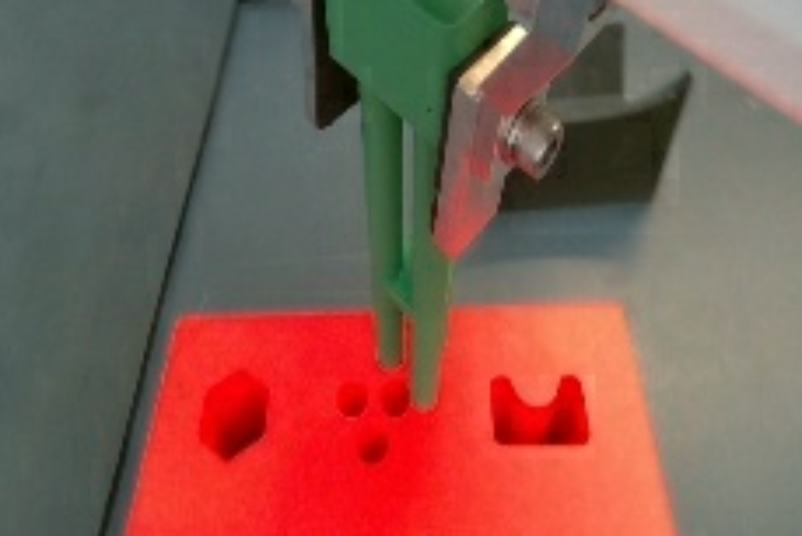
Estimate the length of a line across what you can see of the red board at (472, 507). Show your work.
Actual size ≈ 22.8 cm
Opposite edges: (134, 507), (667, 507)
Size in the image = 667 - 134 = 533 px
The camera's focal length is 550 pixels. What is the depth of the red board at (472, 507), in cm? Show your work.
Depth = focal length * actual size / size in the image = 550 * 22.8 / 533 = 23.5 cm
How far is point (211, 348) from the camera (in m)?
0.283
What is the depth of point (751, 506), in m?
0.266
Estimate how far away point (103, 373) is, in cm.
31.6
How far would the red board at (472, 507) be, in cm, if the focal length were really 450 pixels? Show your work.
Depth = focal length * actual size / size in the image = 450 * 22.8 / 533 = 19.2 cm
